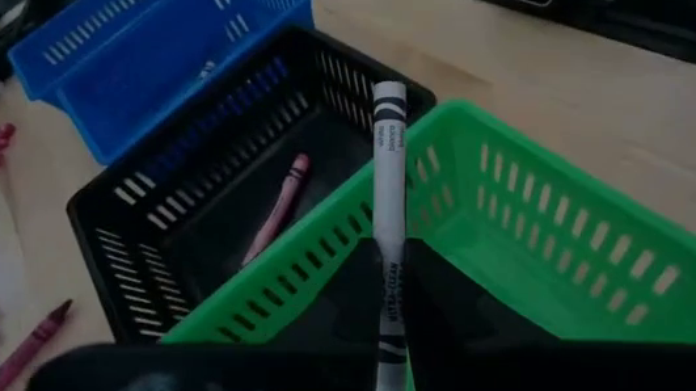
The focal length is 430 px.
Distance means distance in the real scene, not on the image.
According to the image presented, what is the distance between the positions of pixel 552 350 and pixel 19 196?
400 mm

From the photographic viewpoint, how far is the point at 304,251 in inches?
6.34

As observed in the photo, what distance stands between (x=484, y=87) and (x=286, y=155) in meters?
0.12

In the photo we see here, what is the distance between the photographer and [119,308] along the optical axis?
0.559 feet

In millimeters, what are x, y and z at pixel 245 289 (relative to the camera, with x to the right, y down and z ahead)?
(-37, 34, 155)

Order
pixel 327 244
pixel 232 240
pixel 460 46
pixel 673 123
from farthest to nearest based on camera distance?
pixel 460 46 > pixel 232 240 > pixel 673 123 > pixel 327 244

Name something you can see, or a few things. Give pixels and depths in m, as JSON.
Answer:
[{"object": "green tray", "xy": [560, 210], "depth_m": 0.146}]

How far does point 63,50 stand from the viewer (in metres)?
0.36

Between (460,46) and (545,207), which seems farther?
(460,46)

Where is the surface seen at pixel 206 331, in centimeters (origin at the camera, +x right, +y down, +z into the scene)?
(-5.1, 4.9, 15.5)

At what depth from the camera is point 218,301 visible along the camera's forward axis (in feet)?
0.50

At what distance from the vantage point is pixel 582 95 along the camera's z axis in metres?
0.21

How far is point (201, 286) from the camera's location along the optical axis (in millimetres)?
225

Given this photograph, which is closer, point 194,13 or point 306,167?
point 306,167

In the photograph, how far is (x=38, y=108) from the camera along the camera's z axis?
1.305ft

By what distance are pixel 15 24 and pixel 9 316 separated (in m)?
0.37

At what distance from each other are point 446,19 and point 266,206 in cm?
16.9

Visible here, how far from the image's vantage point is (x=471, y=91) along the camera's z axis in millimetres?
238
